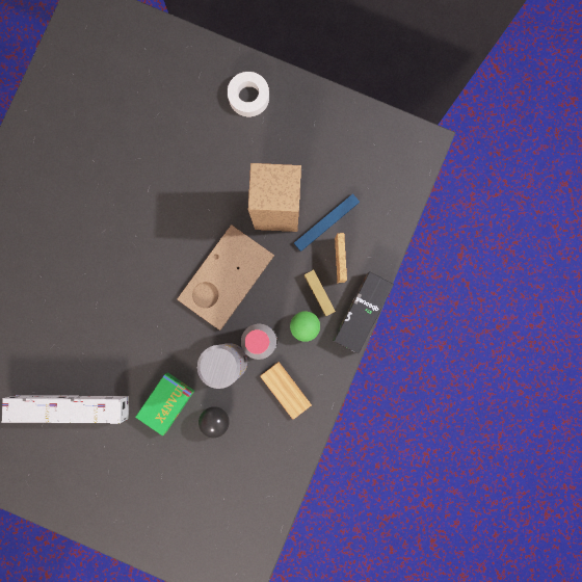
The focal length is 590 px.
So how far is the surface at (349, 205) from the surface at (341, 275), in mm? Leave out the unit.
114

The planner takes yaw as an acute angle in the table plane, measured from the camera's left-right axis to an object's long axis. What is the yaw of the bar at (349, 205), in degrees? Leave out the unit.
40

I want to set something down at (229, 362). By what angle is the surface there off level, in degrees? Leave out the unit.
1

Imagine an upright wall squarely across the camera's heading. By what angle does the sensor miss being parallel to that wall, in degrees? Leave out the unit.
86

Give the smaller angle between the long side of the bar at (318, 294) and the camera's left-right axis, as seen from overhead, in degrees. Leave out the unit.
63

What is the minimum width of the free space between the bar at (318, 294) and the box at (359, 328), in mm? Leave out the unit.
16

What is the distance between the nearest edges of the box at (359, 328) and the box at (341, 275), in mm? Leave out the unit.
23

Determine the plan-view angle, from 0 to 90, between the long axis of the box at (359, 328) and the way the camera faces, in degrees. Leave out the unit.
26

